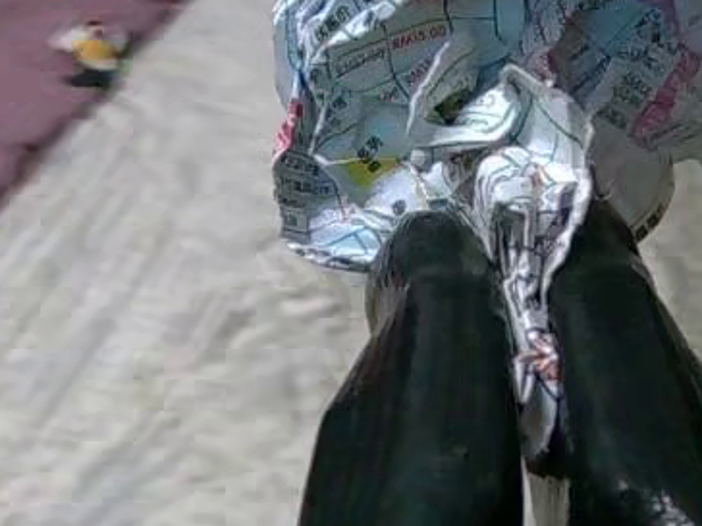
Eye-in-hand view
Point (560, 70) nearer to the lens than point (83, 137)? Answer: yes
how about point (494, 51), is it farther than 20 centimeters from the camera Answer: no
At what distance from the camera does point (132, 365) appear in centimeters? Answer: 59.5
Give the 3D distance separating point (286, 467) and point (494, 51). Report lengths in centimeters. Answer: 44.2
How far off is point (286, 467) from whoever took this picture in centimeters? Answer: 51.3
Tell me the distance from the viewpoint to point (552, 467). Report lengths in centimeters. Answer: 6.5
Depth to point (78, 112), please. Report lengths in centimeters. Answer: 86.7
Using depth, how far is point (132, 365) from point (560, 70) in centimeters? Answer: 53.1
